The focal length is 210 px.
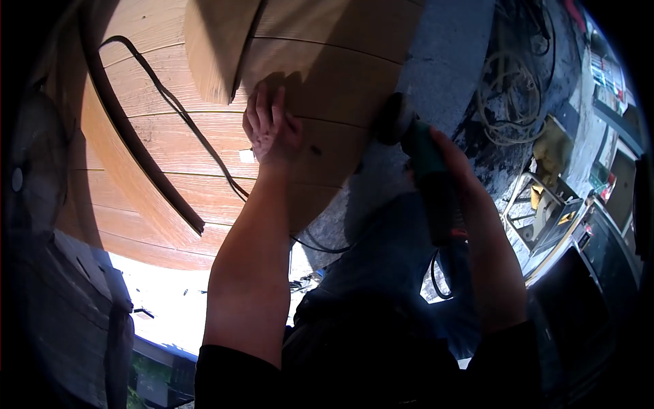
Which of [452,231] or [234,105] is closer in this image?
[452,231]

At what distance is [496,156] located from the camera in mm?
584

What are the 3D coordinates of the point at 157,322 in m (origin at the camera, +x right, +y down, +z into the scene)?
(-1.826, 1.225, 1.414)

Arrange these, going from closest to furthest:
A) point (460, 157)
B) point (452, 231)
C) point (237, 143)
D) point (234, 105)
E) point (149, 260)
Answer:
point (452, 231) < point (460, 157) < point (234, 105) < point (237, 143) < point (149, 260)

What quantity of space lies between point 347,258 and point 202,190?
0.395 metres

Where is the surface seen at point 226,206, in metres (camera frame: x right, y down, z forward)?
(-0.259, -0.001, 0.487)

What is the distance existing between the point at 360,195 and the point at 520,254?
1.930 metres

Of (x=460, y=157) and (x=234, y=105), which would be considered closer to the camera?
(x=460, y=157)

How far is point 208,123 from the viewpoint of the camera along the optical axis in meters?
0.354

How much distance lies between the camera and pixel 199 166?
1.339ft

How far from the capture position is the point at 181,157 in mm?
388

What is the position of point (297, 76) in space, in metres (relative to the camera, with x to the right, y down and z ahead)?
(-0.058, -0.235, 0.324)

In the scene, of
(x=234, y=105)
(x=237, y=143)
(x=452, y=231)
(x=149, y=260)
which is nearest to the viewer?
(x=452, y=231)

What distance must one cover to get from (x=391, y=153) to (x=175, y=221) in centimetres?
58.9

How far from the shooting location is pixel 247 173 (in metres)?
0.437

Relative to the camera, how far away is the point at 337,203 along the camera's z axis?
21.77 inches

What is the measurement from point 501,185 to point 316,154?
2.662 ft

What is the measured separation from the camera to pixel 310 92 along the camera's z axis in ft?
1.137

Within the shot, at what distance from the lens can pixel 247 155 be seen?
1.336 feet

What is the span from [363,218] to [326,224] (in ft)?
0.346

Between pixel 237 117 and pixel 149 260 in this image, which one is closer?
pixel 237 117

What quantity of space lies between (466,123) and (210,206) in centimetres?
76.9

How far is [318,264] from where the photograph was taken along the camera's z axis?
2.314 feet
